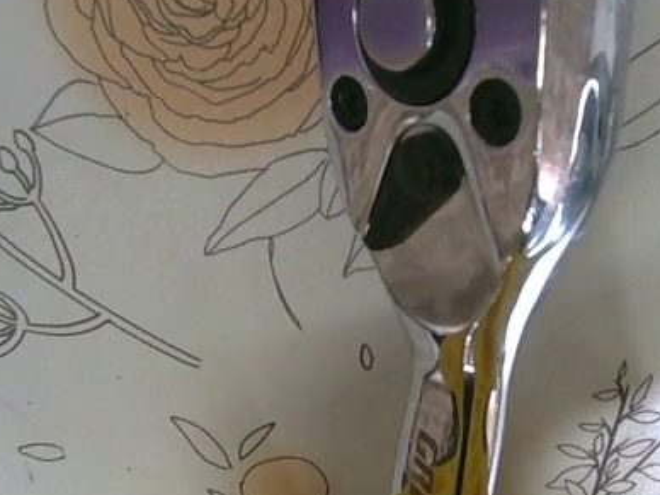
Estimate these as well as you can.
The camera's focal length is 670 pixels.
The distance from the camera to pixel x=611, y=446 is 8.0 centimeters.
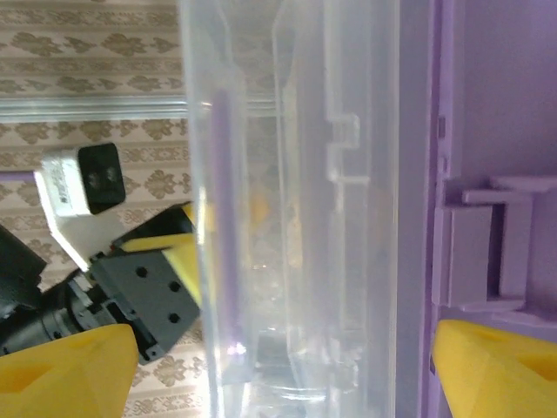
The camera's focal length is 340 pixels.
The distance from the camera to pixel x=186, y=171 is 80.0 centimeters.
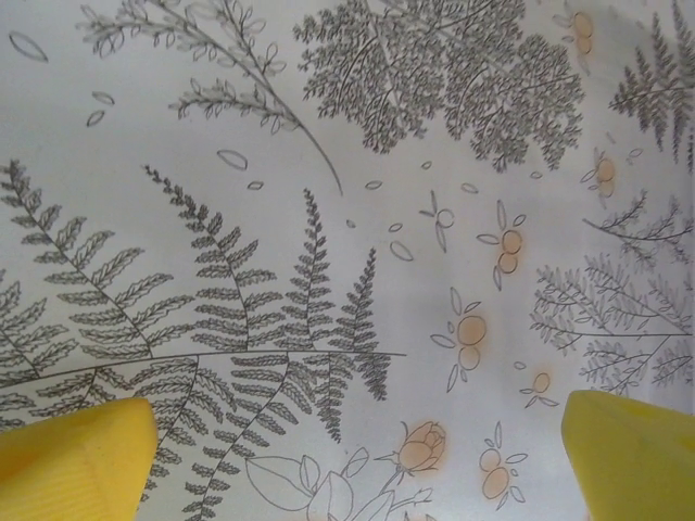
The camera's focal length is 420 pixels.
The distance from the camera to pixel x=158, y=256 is 11.0 centimeters.
